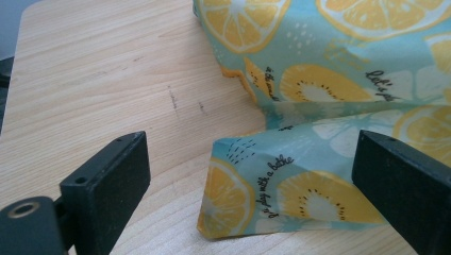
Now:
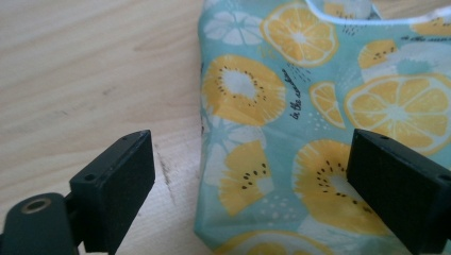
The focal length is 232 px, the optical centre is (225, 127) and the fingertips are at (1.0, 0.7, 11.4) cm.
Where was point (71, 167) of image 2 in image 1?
[105, 101]
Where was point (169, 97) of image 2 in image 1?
[181, 59]
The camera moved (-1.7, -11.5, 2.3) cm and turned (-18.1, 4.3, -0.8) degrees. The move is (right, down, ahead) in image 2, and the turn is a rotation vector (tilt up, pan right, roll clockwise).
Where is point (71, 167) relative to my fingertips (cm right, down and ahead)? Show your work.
In image 1: (105, 101)
Lens distortion: small
Without the rotation = (105, 101) rotated by (18.1, -4.3, 0.8) degrees = (70, 16)
Disparity in y = 16 - 167 = -151 px
Pixels from centre = 16 - 127 = -111 px
Depth = (focal length * move down - pixels from centre * move ahead) / disparity = (232 * (-11.5) - (-111) * 2.3) / (-151) = (-2668 - (-255.3)) / (-151) = -2412.7 / (-151) = 16.0 cm
Right of the camera = (x - centre x) * depth / focal length = (71 - 225) * 16.0 / 232 = -10.6 cm
Down from the camera = (y - centre y) * depth / focal length = (167 - 127) * 16.0 / 232 = 2.8 cm
Offset = (right, down, depth) - fingertips = (-10.6, 2.8, 16.0) - (1.0, 0.7, 11.4) = (-11.6, 2.1, 4.6) cm
Between the fingers? no
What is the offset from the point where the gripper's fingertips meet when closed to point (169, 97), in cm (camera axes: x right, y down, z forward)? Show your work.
In image 1: (181, 59)
Lens distortion: small
Without the rotation = (181, 59) rotated by (18.1, -4.3, 0.8) degrees = (155, -35)
Disparity in y = -35 - 97 = -132 px
Pixels from centre = -35 - 127 = -162 px
Depth = (focal length * move down - pixels from centre * move ahead) / disparity = (232 * (-11.5) - (-162) * 2.3) / (-132) = (-2668 - (-372.6)) / (-132) = -2295.4 / (-132) = 17.4 cm
Right of the camera = (x - centre x) * depth / focal length = (169 - 225) * 17.4 / 232 = -4.2 cm
Down from the camera = (y - centre y) * depth / focal length = (97 - 127) * 17.4 / 232 = -2.2 cm
Offset = (right, down, depth) - fingertips = (-4.2, -2.2, 17.4) - (1.0, 0.7, 11.4) = (-5.2, -2.9, 6.0) cm
Between the fingers? no
